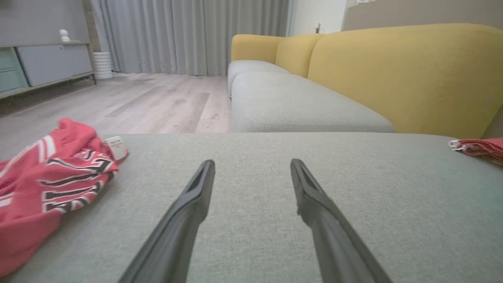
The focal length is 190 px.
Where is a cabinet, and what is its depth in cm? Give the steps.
Pixel: (39, 63)
Opposite edges: (51, 45), (59, 80)
Apparent size = √((59 - 51)² + (80 - 45)²) = 36 px
Actual size ≈ 32.0 cm
Depth = focal length × actual size / apparent size = 190 × 32.0 / 36 = 168.9 cm
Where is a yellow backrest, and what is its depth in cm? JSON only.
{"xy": [393, 70], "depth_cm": 73.7}
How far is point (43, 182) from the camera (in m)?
0.194
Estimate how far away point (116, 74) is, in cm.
311.7
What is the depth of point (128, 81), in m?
2.594
